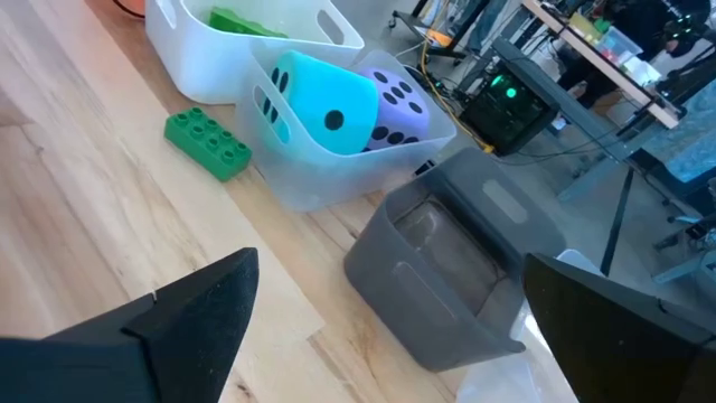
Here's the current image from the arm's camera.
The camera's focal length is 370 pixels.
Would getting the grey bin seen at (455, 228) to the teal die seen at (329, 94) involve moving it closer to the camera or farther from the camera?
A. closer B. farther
A
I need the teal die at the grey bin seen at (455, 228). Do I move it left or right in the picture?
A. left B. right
B
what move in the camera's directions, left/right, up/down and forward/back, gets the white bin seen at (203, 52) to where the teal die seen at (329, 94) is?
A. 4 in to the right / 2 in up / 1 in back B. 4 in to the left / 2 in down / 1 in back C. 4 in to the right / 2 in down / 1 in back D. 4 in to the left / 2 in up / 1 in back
C
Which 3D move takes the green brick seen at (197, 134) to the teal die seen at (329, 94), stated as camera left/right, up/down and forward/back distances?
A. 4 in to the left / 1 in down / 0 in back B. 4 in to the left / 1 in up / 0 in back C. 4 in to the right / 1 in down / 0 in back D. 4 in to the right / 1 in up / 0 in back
D
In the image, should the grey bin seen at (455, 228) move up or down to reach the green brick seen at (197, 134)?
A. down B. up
B
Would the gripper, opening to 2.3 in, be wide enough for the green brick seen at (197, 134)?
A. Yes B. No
A
